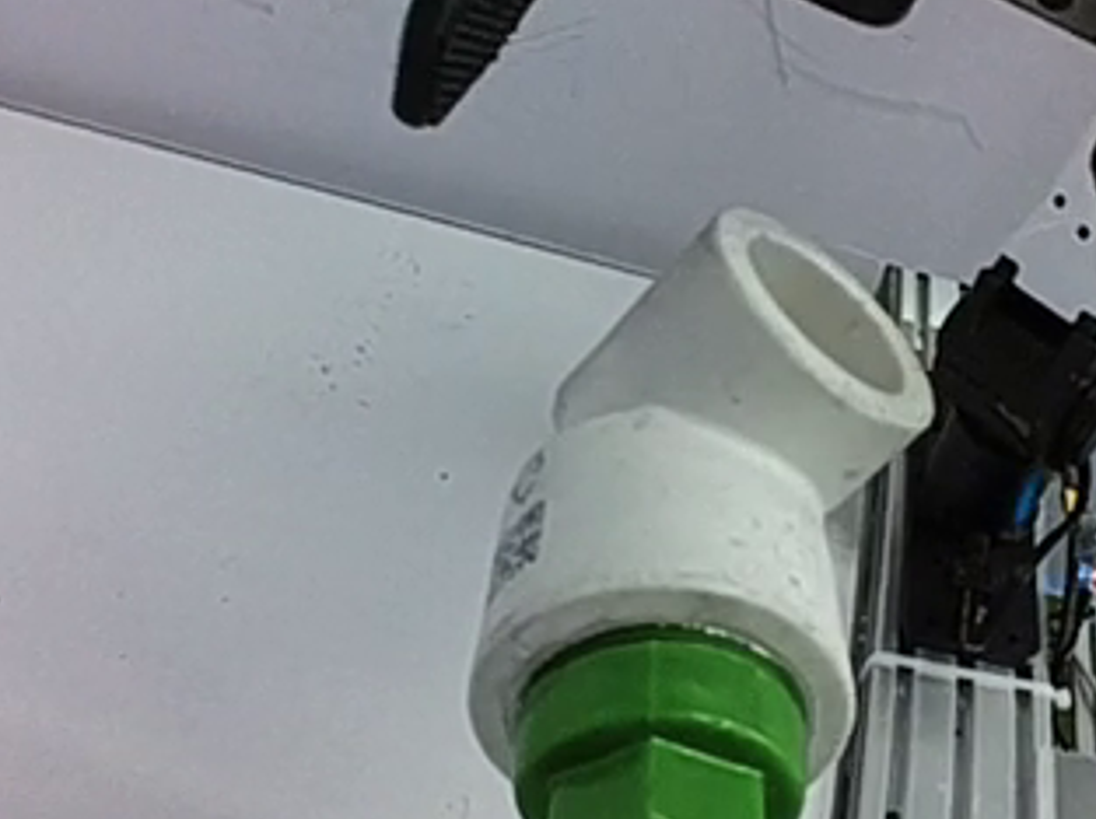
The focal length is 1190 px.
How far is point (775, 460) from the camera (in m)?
0.119
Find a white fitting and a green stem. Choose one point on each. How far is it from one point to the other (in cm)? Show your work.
White fitting: pixel (751, 386), depth ≈ 11.9 cm
Green stem: pixel (663, 743), depth ≈ 9.3 cm
Offset in the image plane ≈ 2.9 cm
Depth offset = 11.9 - 9.3 = 2.6 cm
Straight-line distance = sqrt(offset in the image plane^2 + depth offset^2) = sqrt(2.9^2 + 2.6^2) = 3.9 cm
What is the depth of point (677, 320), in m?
0.125
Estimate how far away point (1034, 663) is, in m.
0.543
